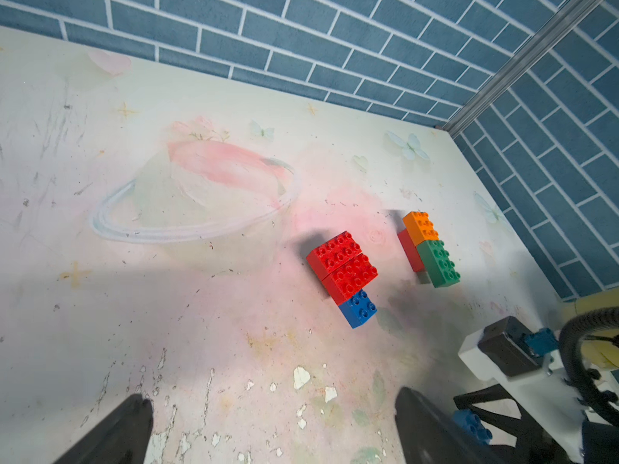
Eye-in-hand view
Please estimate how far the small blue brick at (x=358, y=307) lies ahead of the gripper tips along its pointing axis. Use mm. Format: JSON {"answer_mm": 171}
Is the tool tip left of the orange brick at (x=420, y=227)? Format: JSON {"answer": true}
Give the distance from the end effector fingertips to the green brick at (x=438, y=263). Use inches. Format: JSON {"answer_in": 13.9}
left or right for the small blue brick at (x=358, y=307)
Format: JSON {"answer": "right"}
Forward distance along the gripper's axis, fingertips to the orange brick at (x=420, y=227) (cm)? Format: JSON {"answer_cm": 29.1}
